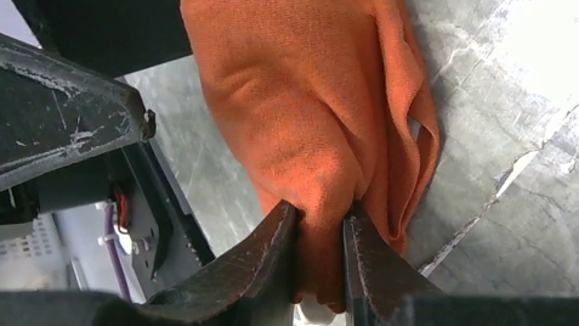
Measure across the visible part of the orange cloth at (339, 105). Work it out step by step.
True size ~ 6.0 cm
Edge pixels: (226, 141), (426, 78)
Size in pixels = sqrt((426 - 226)**2 + (141 - 78)**2) = 210 px
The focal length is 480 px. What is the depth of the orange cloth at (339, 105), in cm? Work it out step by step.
Depth = focal length * true size / size in pixels = 480 * 6.0 / 210 = 13.7 cm
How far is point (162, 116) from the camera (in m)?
0.31
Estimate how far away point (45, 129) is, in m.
0.11
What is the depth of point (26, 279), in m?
0.49
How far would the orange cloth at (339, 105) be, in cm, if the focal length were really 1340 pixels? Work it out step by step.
Depth = focal length * true size / size in pixels = 1340 * 6.0 / 210 = 38.3 cm
